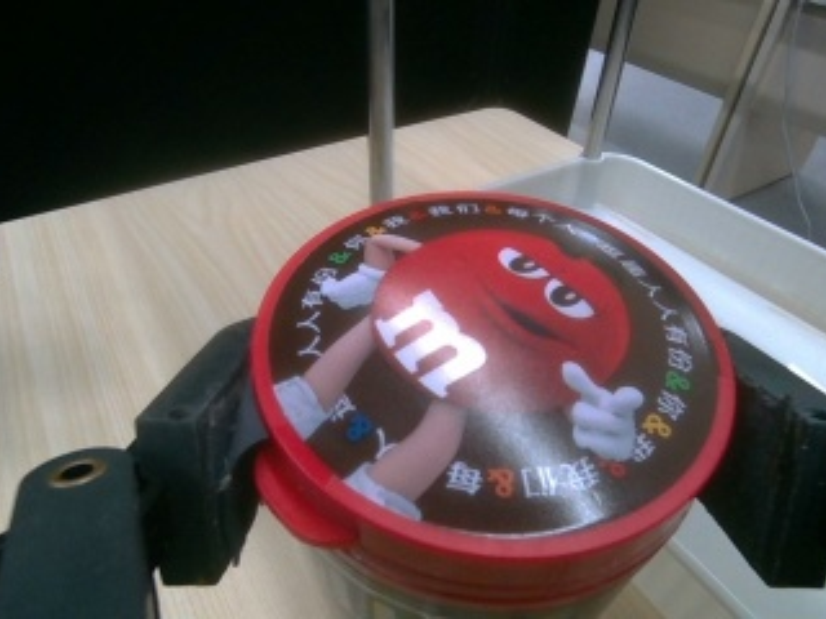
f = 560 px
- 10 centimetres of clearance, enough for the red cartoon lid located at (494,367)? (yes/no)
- yes
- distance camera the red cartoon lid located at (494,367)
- Maybe 7.7 centimetres.
